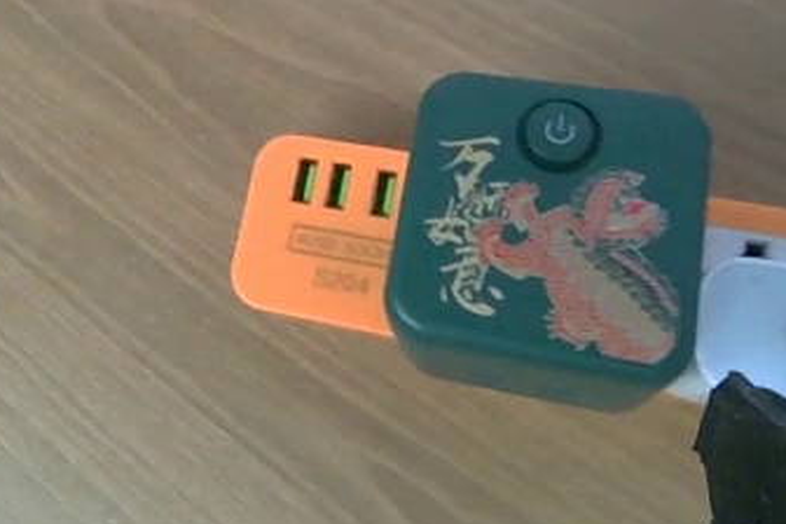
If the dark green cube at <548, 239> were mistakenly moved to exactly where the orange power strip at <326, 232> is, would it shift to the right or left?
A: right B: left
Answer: B
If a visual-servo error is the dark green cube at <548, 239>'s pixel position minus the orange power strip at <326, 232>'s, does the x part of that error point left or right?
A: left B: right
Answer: B
